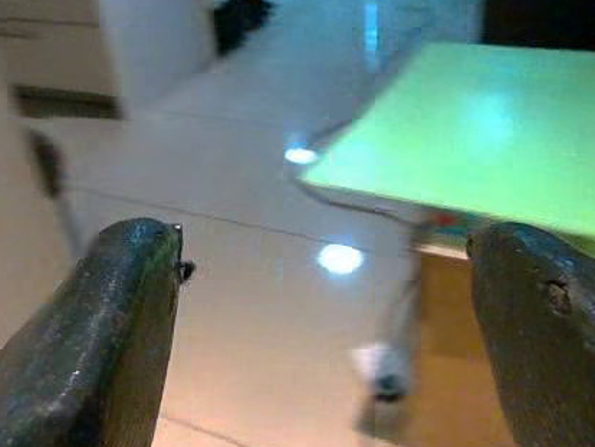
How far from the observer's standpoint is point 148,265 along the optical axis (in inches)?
3.00

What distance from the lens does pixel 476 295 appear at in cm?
10.6

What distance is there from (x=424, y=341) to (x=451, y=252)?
0.387ft

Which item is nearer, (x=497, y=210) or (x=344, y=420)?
(x=497, y=210)

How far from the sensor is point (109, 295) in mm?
68

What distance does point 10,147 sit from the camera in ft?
2.667

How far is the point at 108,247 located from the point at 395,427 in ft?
2.950

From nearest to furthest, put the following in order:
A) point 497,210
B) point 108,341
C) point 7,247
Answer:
point 108,341 < point 497,210 < point 7,247

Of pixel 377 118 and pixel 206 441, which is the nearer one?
pixel 377 118

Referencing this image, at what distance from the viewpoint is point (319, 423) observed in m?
0.915

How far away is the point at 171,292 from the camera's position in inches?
3.53

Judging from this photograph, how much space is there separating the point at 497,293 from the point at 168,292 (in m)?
0.049

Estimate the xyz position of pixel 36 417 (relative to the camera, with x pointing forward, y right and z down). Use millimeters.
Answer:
(57, -25, 19)

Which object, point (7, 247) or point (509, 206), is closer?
point (509, 206)

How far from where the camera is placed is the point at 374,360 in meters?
0.994

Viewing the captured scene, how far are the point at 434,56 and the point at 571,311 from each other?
0.771 m

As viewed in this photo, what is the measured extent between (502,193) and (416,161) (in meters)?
0.086

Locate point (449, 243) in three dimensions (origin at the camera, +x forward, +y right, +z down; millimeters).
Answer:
(513, 132, 17)

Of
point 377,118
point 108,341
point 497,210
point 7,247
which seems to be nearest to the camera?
point 108,341

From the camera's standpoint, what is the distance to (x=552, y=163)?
1.720ft

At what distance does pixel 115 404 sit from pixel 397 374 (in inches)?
37.46

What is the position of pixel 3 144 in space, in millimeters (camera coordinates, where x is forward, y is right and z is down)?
(802, -415, -111)

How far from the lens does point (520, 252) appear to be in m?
0.086
